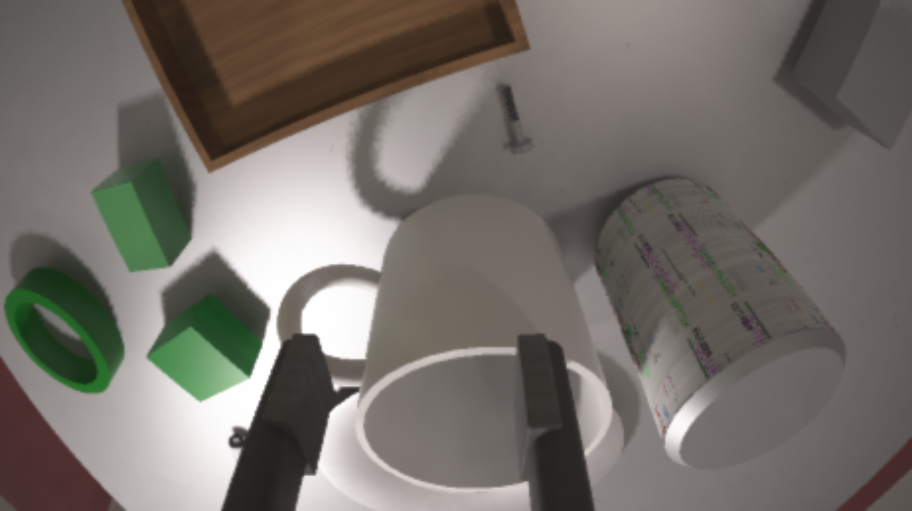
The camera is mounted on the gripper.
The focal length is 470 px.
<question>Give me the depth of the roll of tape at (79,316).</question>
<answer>8.6 in</answer>
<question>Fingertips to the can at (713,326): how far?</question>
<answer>3.6 in</answer>
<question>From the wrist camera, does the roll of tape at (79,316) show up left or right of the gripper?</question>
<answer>Left</answer>
